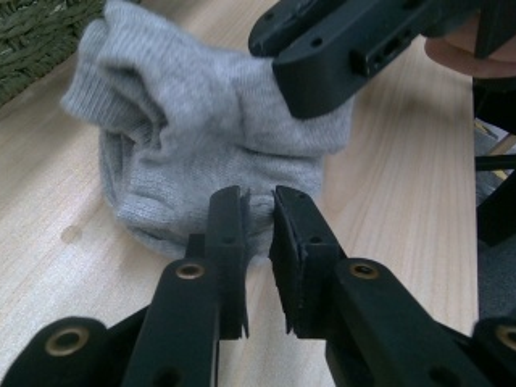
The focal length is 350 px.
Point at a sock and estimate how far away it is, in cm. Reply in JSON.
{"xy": [205, 121], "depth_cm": 9.2}
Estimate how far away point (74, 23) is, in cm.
14.2
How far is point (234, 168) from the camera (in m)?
0.098
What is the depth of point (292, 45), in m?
0.081
